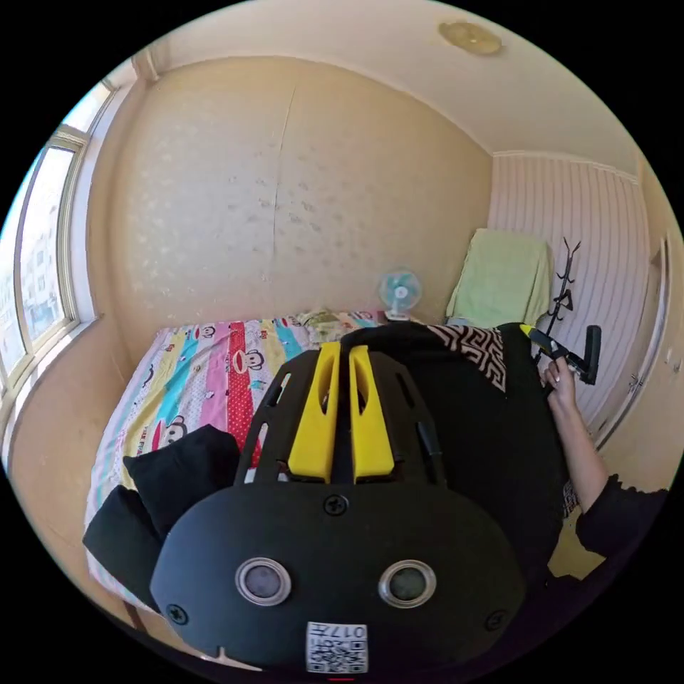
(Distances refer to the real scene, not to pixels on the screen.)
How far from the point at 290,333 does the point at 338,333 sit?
1.118ft

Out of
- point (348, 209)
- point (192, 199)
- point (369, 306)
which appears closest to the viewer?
point (192, 199)

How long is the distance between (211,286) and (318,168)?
120.5cm

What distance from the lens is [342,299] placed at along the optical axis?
1.79 m

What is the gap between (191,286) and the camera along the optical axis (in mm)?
1220

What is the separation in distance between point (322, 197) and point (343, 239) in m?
0.38

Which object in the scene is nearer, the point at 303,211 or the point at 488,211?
the point at 303,211

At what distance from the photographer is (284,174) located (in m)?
1.08

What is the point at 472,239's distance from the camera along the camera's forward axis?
6.713 feet

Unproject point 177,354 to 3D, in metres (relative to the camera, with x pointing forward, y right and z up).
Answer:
(1.006, -1.061, -0.031)

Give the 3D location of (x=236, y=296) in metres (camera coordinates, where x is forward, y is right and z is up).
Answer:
(1.411, -0.855, 0.417)

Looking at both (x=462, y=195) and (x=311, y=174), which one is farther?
(x=462, y=195)

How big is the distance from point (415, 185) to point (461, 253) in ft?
3.49

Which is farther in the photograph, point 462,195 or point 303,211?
point 462,195

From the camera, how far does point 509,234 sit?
1.61m

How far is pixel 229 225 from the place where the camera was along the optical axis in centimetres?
113.3

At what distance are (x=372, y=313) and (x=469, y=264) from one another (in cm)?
148.5

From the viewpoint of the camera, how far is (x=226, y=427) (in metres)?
0.65

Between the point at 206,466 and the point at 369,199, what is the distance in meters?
1.94

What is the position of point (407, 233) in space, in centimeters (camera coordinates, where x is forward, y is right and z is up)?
(171.0, 59.4, 111.9)

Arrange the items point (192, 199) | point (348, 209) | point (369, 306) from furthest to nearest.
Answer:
1. point (369, 306)
2. point (348, 209)
3. point (192, 199)

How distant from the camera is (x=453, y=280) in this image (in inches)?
89.37

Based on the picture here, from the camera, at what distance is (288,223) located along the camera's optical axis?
4.245 ft
